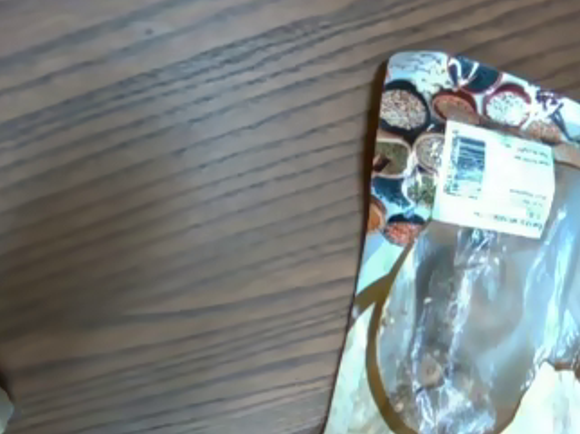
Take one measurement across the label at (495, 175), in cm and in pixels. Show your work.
True size ≈ 4.0 cm
Edges: (485, 229), (504, 136)
Apparent size = sqrt((504 - 485)^2 + (229 - 136)^2) = 95 px
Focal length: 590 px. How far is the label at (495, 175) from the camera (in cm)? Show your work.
Depth = focal length * true size / apparent size = 590 * 4.0 / 95 = 24.8 cm
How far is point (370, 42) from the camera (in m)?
0.24
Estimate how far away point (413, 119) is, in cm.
24.3
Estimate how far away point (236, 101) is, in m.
0.23
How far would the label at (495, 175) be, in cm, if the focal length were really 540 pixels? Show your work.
Depth = focal length * true size / apparent size = 540 * 4.0 / 95 = 22.7 cm
